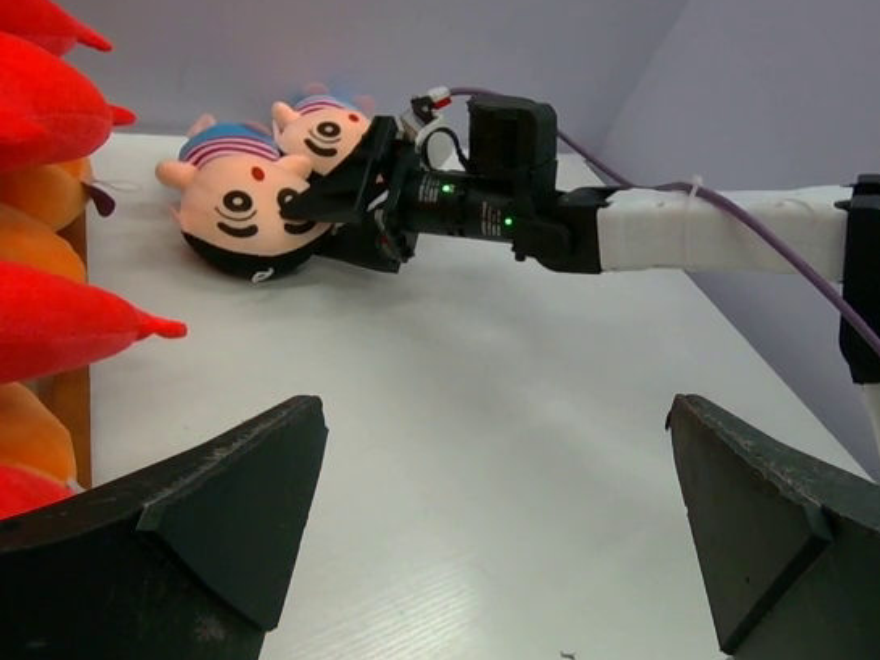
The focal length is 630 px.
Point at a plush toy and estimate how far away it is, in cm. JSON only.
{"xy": [231, 173], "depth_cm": 52.8}
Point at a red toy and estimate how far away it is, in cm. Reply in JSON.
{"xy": [29, 15], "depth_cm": 38.6}
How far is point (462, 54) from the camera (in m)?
0.791
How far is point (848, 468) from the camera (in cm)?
78.6
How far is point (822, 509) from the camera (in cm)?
7.9
